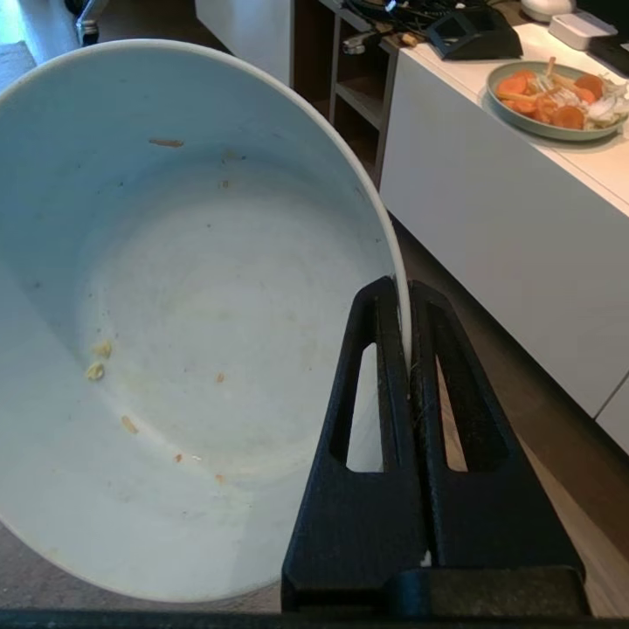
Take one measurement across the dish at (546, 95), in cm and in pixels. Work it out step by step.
Physical span ≈ 20.0 cm
Opposite edges: (489, 75), (623, 123)
Span in the image = √((623 − 489)² + (123 − 75)²) = 142 px
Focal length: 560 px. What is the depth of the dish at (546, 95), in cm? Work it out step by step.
Depth = focal length × physical span ÷ span in the image = 560 × 20.0 ÷ 142 = 78.9 cm
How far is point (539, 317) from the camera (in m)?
0.850
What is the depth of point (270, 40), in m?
1.318
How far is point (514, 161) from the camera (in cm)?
77.5
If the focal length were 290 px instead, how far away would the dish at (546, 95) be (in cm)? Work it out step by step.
Depth = focal length × physical span ÷ span in the image = 290 × 20.0 ÷ 142 = 40.8 cm
